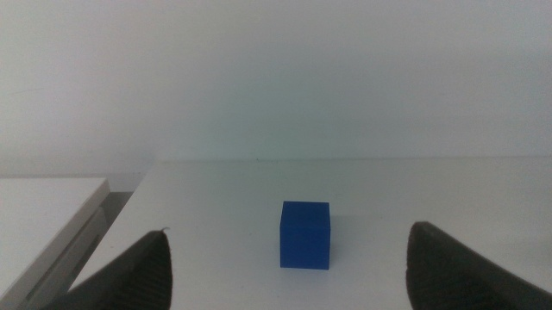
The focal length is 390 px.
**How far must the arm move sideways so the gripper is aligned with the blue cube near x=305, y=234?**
right 2.6 cm

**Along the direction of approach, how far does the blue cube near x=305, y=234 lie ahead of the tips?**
23.0 cm

